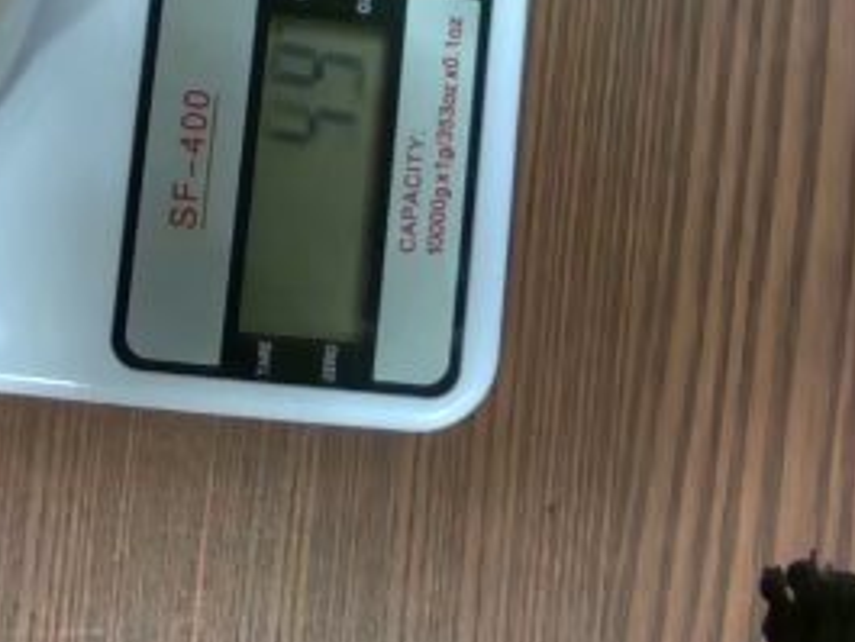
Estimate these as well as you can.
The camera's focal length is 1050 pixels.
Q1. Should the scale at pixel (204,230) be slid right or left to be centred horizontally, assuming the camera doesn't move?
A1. right

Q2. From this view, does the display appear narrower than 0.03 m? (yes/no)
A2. yes

